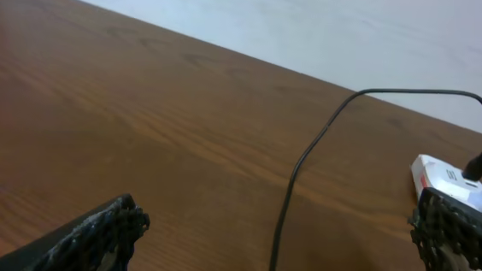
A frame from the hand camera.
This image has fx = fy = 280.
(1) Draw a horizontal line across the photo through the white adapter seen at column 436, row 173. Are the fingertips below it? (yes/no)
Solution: yes
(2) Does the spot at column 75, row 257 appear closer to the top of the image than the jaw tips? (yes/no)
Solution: no
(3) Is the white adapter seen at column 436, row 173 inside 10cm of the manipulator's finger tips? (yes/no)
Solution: no
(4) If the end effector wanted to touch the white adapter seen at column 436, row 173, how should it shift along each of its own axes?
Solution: right: 19.1cm / down: 12.3cm / forward: 19.2cm
